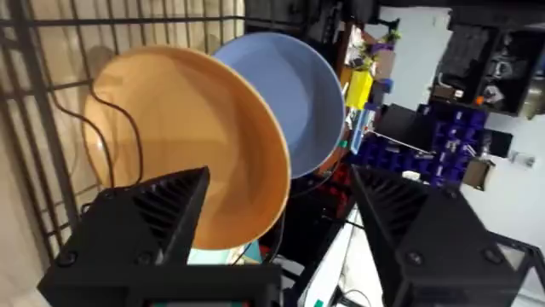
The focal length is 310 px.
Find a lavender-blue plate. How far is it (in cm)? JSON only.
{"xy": [298, 102], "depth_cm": 36.3}
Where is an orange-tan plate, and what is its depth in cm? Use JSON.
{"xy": [196, 145], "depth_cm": 26.6}
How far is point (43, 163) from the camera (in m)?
0.240
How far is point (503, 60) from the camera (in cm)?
292.2
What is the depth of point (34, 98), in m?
0.222
